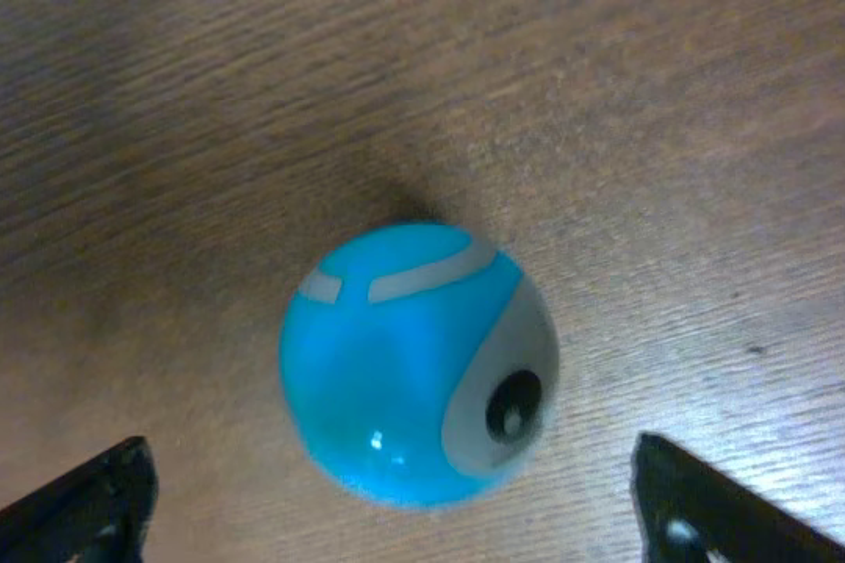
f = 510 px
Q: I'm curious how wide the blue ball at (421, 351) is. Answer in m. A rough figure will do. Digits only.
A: 0.05
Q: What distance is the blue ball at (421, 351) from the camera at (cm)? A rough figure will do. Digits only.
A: 8
